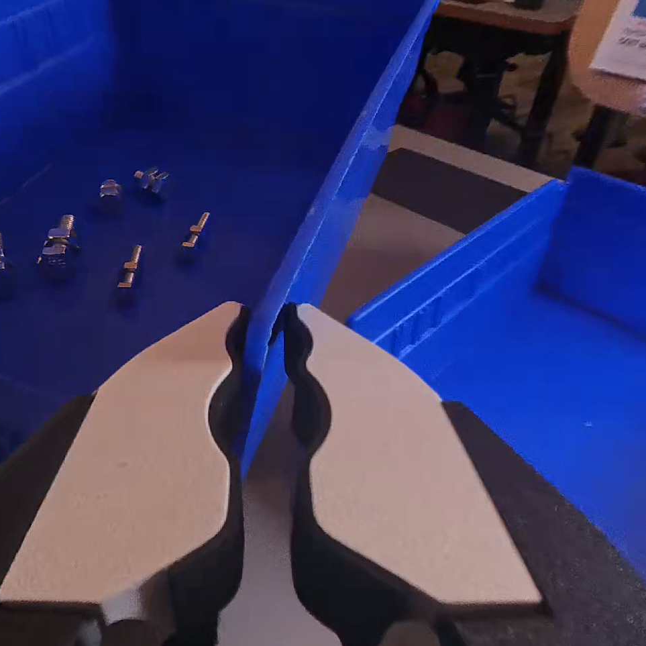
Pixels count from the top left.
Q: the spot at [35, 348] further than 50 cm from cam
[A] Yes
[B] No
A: B
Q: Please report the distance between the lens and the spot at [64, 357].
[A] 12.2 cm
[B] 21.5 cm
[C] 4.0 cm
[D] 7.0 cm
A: B
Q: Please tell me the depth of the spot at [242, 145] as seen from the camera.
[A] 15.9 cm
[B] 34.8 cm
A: B
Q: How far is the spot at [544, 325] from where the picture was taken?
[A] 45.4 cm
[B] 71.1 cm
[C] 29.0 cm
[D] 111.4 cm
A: A
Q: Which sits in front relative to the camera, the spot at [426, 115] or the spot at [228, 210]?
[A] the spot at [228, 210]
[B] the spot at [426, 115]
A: A
